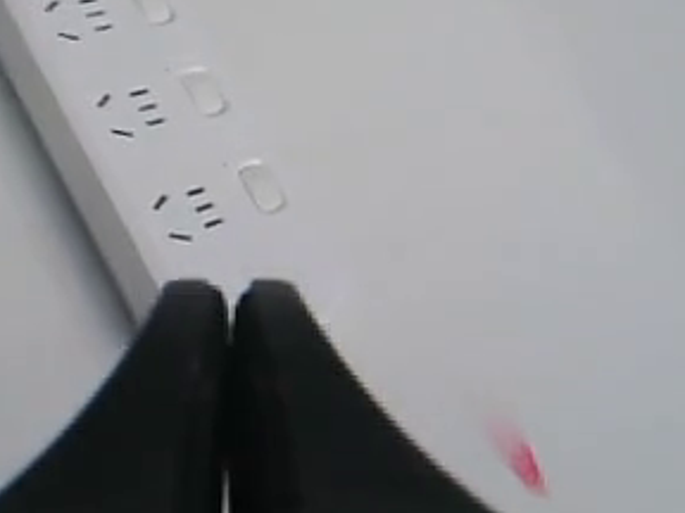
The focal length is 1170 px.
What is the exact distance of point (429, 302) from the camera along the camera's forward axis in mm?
477

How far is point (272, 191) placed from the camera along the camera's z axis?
0.419 metres

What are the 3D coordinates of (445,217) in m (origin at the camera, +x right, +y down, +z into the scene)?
(0.043, -0.017, 0.504)

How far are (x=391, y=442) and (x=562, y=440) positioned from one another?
402 millimetres

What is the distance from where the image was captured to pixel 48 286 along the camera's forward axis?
390 mm

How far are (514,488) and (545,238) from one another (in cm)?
12.0

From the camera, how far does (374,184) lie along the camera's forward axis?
0.492m

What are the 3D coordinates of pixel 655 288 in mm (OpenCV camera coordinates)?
(137, 12, 549)

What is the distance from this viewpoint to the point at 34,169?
1.333ft

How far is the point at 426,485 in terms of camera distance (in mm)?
82

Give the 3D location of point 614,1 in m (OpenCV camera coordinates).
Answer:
(0.148, -0.139, 0.646)

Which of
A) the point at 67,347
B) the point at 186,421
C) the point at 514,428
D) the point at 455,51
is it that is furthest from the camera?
the point at 455,51

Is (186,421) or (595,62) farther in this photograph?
(595,62)

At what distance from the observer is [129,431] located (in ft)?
0.283

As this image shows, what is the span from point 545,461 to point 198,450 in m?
0.397

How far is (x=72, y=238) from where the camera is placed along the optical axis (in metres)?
0.403

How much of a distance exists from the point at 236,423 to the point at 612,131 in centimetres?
51.1

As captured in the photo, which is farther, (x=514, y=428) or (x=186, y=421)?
(x=514, y=428)

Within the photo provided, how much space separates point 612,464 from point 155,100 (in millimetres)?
228

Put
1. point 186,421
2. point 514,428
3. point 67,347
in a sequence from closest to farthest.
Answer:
point 186,421, point 67,347, point 514,428

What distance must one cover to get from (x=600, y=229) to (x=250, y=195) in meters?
0.202

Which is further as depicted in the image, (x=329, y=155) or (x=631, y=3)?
(x=631, y=3)

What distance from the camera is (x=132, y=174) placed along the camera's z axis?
39.0 cm
